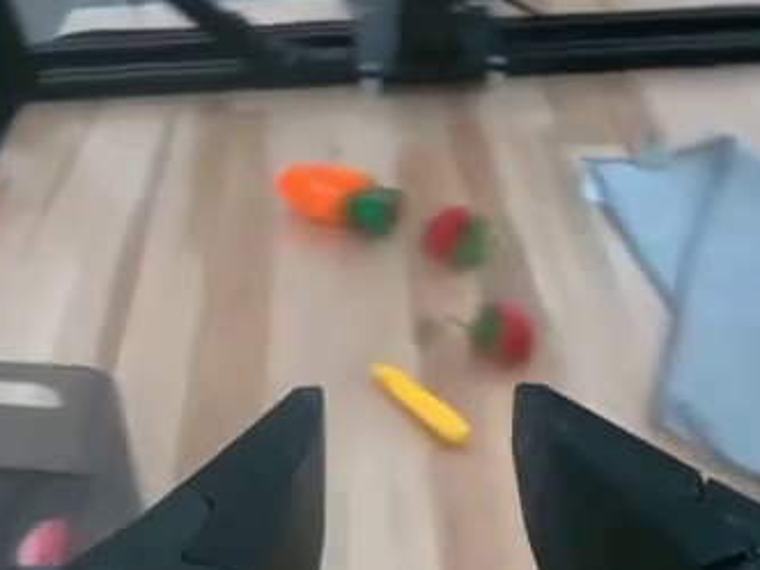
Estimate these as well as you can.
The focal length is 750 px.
Q: How far to go forward till I'm level with the strawberry at pixel x=501, y=329 (mm)?
A: 286 millimetres.
Q: Looking at this frame, should the TCP go left to align with the strawberry at pixel x=501, y=329? Reply YES or NO.
A: NO.
